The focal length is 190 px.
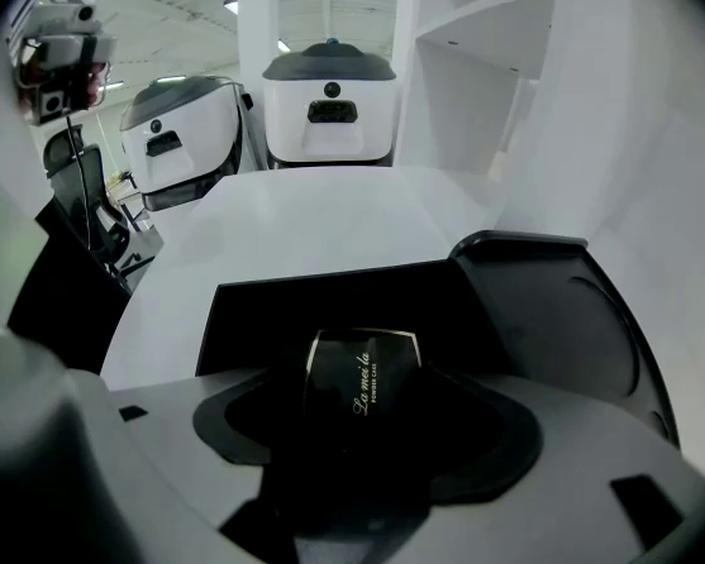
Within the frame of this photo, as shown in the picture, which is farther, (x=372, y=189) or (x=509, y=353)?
(x=372, y=189)

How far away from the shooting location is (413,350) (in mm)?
106

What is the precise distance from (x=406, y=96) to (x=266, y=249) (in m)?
0.333

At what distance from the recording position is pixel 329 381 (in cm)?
10.0

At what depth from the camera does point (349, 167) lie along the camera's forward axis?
34.5 centimetres

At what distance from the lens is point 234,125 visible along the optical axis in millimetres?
633

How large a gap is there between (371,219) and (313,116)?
578 millimetres

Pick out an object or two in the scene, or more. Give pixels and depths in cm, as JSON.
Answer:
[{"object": "compact", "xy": [362, 363], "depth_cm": 10.4}]

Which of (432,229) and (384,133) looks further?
(384,133)

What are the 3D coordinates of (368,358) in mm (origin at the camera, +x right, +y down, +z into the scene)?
(9, 44, 105)

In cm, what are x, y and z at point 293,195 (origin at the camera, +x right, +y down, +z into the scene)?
(-9.2, -13.0, 26.8)

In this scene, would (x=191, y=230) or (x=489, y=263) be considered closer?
(x=489, y=263)

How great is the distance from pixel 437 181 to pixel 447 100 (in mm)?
153

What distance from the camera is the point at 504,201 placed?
0.851ft

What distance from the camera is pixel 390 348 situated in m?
0.107

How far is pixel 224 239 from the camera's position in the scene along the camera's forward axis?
0.205 meters

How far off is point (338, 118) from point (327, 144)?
10.2 cm

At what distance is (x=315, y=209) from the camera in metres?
0.242
